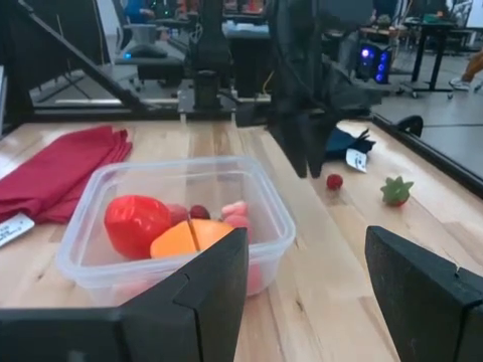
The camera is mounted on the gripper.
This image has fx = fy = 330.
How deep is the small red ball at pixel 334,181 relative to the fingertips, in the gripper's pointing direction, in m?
0.331

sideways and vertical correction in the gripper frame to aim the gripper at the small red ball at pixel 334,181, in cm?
right: 6.9, then down: 10.3

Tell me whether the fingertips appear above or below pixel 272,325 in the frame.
above

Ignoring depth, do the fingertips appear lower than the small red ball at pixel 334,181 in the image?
yes

